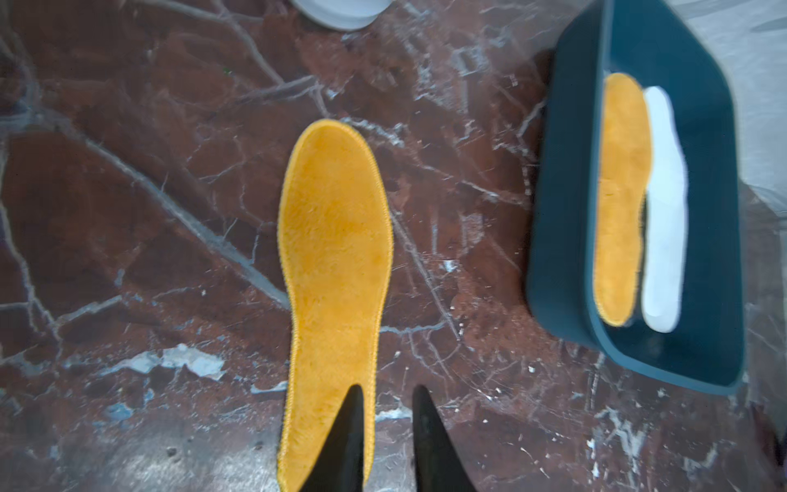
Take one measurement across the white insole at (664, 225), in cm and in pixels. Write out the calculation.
Real size ≈ 23.7 cm
Endpoints: (663, 332), (666, 94)
Size in pixels = √((666 - 663)² + (332 - 94)²) = 238 px
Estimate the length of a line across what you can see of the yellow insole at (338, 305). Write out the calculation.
Real size ≈ 6.1 cm
Endpoints: (291, 305), (383, 305)
Size in pixels = 383 - 291 = 92 px
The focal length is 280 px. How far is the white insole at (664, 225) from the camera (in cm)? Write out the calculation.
Depth = focal length × real size / size in pixels = 280 × 23.7 / 238 = 27.9 cm
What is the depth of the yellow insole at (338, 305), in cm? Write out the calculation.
Depth = focal length × real size / size in pixels = 280 × 6.1 / 92 = 18.6 cm
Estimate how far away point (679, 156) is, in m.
0.301
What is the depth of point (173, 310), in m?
0.154
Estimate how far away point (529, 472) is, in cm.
23.9
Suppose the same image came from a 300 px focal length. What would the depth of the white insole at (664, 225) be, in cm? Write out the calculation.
Depth = focal length × real size / size in pixels = 300 × 23.7 / 238 = 29.9 cm
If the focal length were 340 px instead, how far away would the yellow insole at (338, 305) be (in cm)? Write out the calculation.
Depth = focal length × real size / size in pixels = 340 × 6.1 / 92 = 22.5 cm
